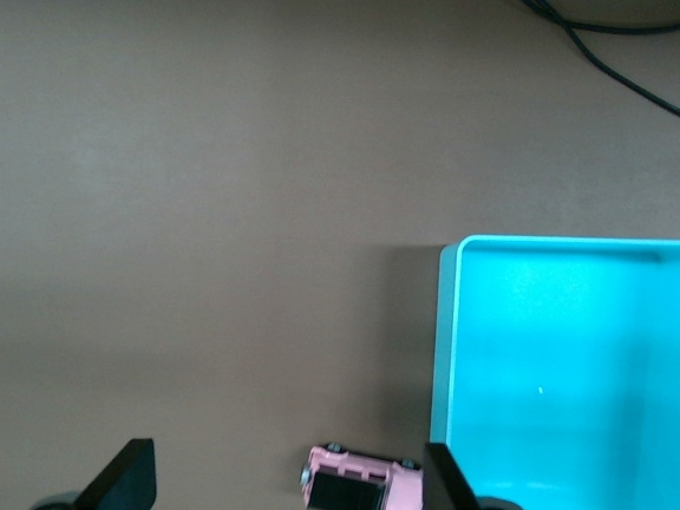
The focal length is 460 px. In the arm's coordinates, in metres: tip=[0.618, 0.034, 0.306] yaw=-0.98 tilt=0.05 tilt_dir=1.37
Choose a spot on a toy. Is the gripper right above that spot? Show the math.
Toy: pixel (364, 484)
Going straight down, the gripper lands at: (320, 319)
Offset right in the picture ≈ 0.041 m
Offset up in the picture ≈ -0.154 m
Picture right, in the arm's axes = (cos(yaw), sin(yaw)) = (cos(-0.98), sin(-0.98)) = (0.557, -0.830)
Picture up, in the arm's axes = (-sin(yaw), cos(yaw)) = (0.830, 0.557)
Move = offset right × picture right + offset up × picture up = 0.041 × (0.557, -0.830) + (-0.154) × (0.830, 0.557) = (-0.105, -0.120) m
New position = tip + move = (0.618, 0.034) + (-0.105, -0.120) = (0.513, -0.086) m
Distance to move = √((-0.105)² + (-0.120)²) = 0.159 m
Lined up (within 0.02 m)? 0.159 ≥ 0.02, so no
